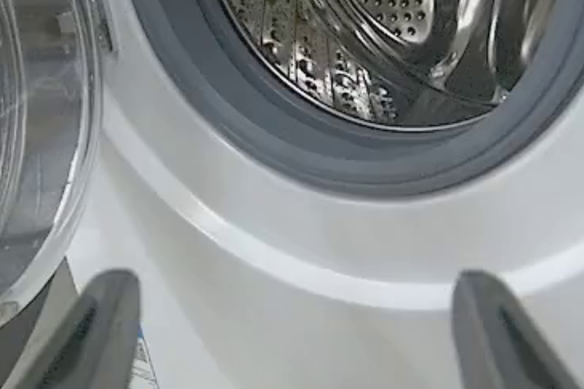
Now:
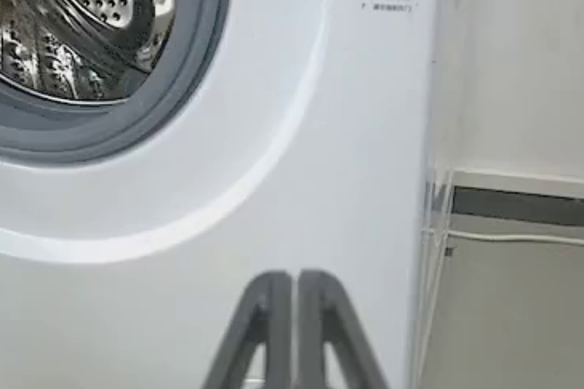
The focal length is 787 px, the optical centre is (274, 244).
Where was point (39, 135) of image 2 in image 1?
[355, 164]
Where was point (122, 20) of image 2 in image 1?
[418, 35]
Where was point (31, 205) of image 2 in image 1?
[339, 241]
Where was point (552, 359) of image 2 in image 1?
out of view
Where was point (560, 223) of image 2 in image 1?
out of view
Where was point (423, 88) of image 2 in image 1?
out of view
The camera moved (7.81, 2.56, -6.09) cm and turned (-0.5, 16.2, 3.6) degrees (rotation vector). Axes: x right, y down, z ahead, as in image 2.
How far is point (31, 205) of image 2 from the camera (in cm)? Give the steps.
Match in image 1: (339, 241)
Lens distortion: small
Without the rotation = (339, 241) rotated by (0.5, -16.2, -3.6) degrees = (114, 237)
Disparity in x = 114 - 31 = 83 px
Pixels from centre = 114 - 274 = -160 px
Depth = (focal length * move right - pixels from centre * move ahead) / disparity = (787 * 7.81 - (-160) * (-6.09)) / 83 = (6146.47 - 974.4) / 83 = 5172.07 / 83 = 62.3 cm
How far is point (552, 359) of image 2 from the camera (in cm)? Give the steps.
Match in image 1: out of view, so can't triangulate
Depth by eye: about 86.4 cm
